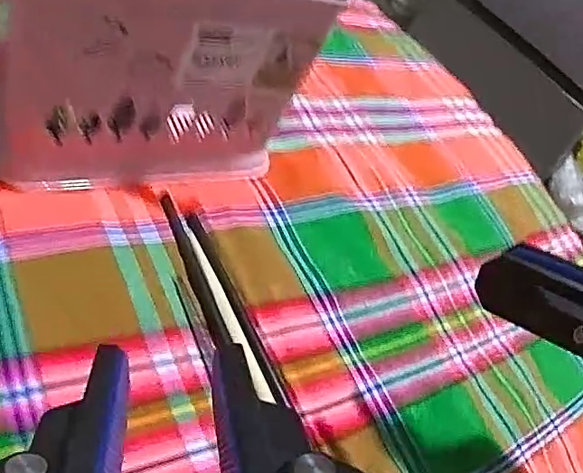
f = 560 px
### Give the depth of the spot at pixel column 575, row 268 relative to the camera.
6.6 in

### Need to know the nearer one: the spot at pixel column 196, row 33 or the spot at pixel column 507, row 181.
the spot at pixel column 196, row 33

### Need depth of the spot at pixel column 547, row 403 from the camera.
10.9 in

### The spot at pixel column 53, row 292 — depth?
7.9 in

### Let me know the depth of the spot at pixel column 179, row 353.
8.3 in

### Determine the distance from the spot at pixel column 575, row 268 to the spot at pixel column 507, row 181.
9.8 in

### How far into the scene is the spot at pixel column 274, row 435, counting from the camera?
3.6 in

